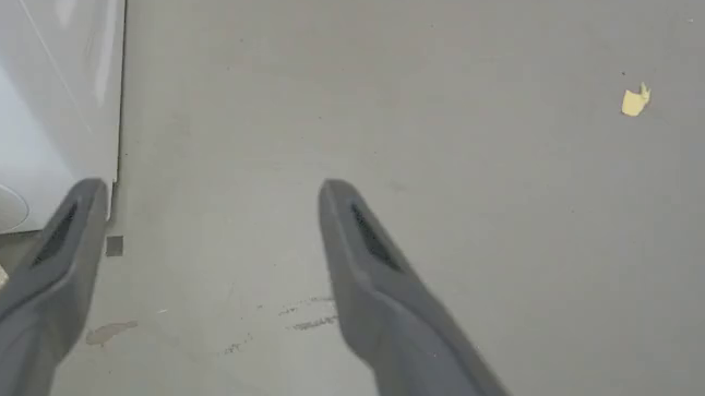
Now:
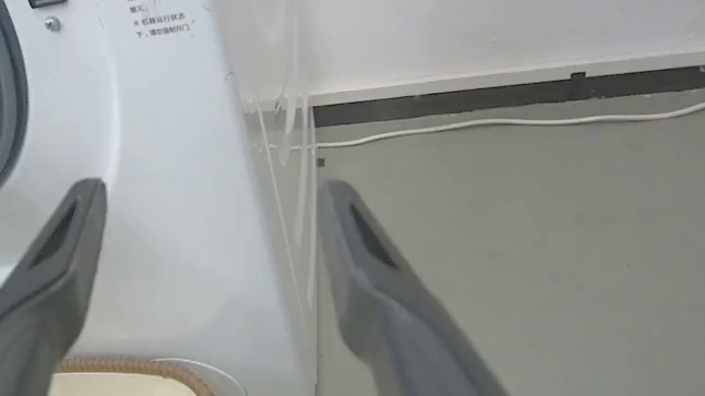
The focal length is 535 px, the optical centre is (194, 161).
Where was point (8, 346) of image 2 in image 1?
on the gripper
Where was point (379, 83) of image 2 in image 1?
out of view
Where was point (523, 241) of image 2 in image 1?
[336, 15]
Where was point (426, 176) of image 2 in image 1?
out of view
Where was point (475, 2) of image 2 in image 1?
out of view
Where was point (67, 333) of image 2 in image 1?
on the gripper
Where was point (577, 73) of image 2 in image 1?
out of view
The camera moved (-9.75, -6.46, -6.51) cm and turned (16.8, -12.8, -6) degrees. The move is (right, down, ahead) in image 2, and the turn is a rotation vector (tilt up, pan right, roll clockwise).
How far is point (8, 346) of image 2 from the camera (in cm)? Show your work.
Same point in image 1: it moves with the camera, so can't triangulate
Depth by eye ≈ 7.2 cm
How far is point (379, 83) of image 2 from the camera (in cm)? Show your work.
Same point in image 1: out of view, so can't triangulate
Depth by eye ≈ 84.6 cm
